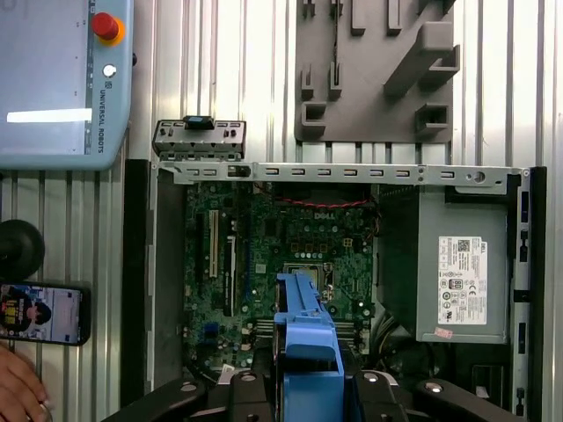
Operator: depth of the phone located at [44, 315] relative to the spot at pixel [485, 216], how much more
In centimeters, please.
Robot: About 16.3 centimetres.
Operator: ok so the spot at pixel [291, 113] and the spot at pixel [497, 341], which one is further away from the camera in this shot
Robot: The spot at pixel [291, 113].
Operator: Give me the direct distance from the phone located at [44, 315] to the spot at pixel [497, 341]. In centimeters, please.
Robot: About 53.8 centimetres.
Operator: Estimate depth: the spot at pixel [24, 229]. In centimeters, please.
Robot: About 47.6 centimetres.
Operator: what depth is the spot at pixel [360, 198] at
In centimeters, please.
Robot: About 44.2 centimetres.
